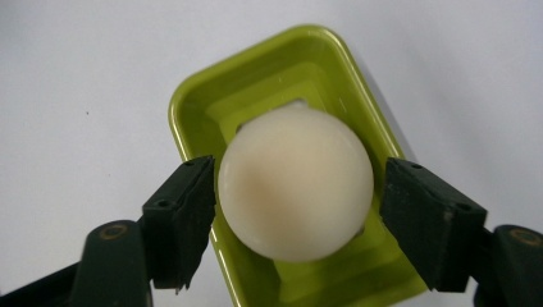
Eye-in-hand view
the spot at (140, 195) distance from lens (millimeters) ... 170
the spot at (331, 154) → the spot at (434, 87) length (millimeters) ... 88
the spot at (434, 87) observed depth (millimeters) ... 152
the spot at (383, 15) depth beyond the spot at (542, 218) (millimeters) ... 26
